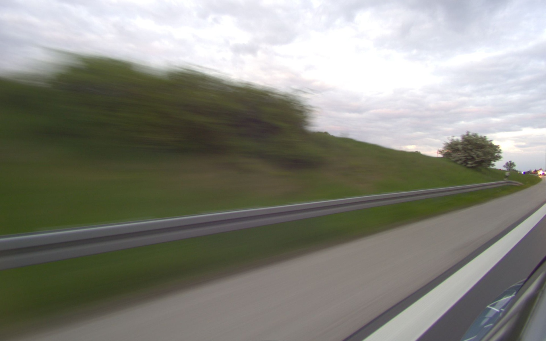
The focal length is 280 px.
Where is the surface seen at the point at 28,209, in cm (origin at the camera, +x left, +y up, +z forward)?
(464, -78, 543)

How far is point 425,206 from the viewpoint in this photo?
931cm

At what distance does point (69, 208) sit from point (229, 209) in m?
3.27

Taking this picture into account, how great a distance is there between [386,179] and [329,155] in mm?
3313

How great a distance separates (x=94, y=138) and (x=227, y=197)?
165 inches

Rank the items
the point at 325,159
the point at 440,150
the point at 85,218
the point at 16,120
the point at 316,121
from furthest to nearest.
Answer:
the point at 440,150, the point at 316,121, the point at 325,159, the point at 16,120, the point at 85,218

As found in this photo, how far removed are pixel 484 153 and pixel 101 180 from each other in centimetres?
3845

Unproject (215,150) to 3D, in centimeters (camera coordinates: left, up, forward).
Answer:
(215, 65, 1123)

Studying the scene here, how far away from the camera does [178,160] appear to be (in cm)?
967

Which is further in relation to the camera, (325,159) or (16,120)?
(325,159)

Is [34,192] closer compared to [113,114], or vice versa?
[34,192]

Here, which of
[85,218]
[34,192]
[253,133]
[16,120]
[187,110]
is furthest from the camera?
[253,133]

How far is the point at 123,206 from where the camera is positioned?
20.7ft

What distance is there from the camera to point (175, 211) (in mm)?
6290

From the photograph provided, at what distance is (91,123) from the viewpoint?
879 centimetres

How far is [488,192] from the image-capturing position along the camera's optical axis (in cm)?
1536

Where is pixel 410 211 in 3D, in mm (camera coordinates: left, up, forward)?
(-4119, -1253, 8262)

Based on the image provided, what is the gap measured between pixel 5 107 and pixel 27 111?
192 cm

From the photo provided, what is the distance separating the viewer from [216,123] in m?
10.5

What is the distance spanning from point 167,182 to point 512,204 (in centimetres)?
1398

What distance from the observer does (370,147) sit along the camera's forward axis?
22.7m

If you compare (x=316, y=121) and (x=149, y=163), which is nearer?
(x=149, y=163)

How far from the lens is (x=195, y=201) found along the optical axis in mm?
7457
